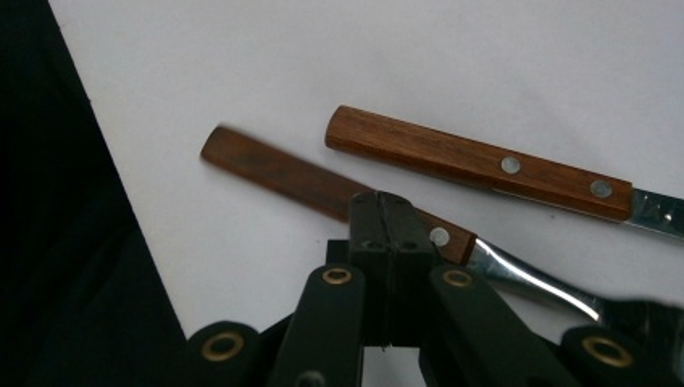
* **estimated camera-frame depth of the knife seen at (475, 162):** 11.1 centimetres
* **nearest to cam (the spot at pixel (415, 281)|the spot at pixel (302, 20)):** the spot at pixel (415, 281)
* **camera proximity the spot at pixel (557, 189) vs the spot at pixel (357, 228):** the spot at pixel (357, 228)
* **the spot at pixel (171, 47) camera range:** 15.5 centimetres
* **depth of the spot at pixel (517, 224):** 11.5 centimetres
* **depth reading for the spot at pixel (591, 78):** 12.9 centimetres
